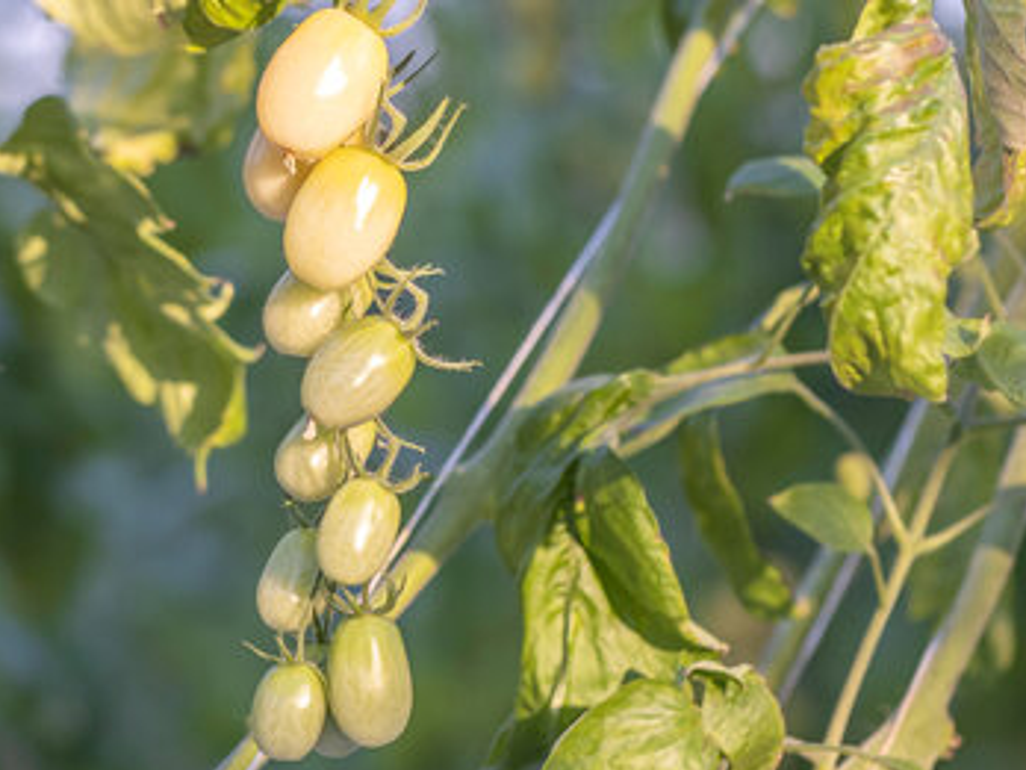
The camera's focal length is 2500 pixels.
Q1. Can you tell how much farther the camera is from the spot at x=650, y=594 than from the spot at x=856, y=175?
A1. 9.9 cm

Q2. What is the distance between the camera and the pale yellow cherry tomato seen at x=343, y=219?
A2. 61.0 cm

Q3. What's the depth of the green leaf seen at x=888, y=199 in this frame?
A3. 58.4 cm

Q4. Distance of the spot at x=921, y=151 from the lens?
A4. 58.7 cm

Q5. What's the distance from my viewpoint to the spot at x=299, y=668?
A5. 63.4 cm

